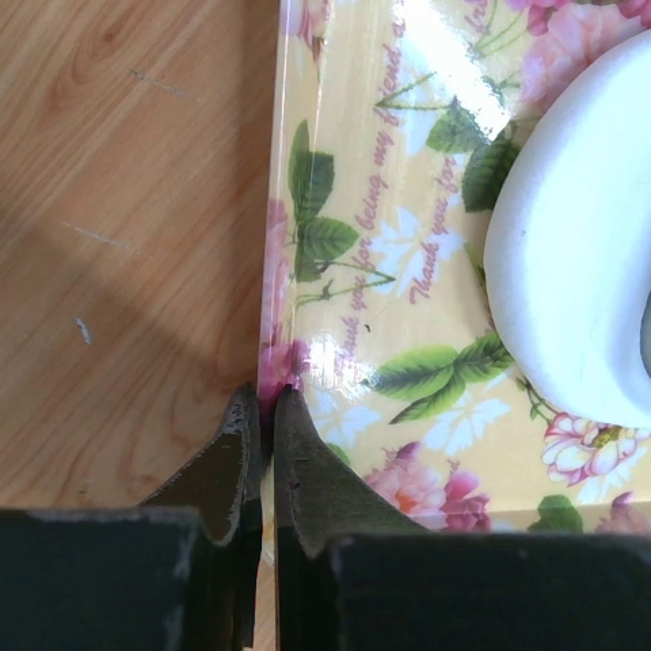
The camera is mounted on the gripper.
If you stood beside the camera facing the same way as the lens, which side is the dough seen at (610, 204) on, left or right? Right.
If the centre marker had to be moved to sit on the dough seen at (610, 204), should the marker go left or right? Right.
